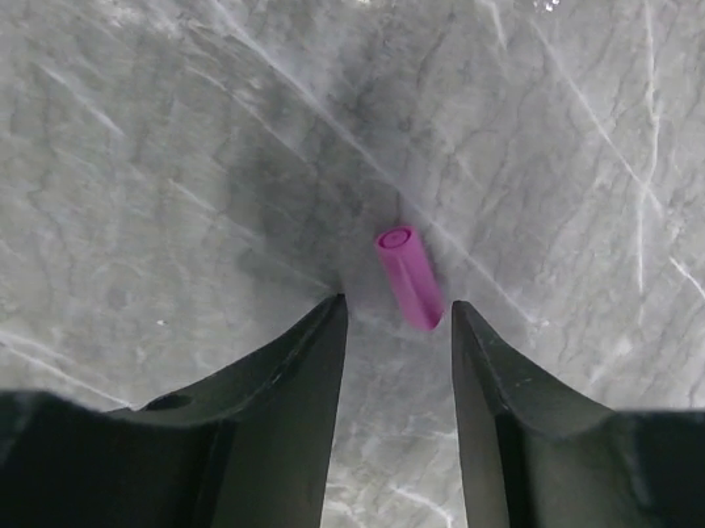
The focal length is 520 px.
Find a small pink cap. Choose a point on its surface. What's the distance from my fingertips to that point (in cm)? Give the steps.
Where the fingertips would meet: at (397, 309), depth ≈ 14.9 cm
Small pink cap: at (401, 250), depth ≈ 13.8 cm
Forward = object depth - fingertip depth = 13.8 - 14.9 = -1.1 cm
Right of the fingertips ≈ 0.1 cm
Down from the fingertips ≈ -1.7 cm
Straight-line distance = √(forward² + right² + down²) = √((-1.1)² + 0.1² + (-1.7)²) = 2.0 cm
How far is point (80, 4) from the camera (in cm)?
9.9
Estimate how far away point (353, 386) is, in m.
0.17
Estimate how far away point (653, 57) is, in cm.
13.2
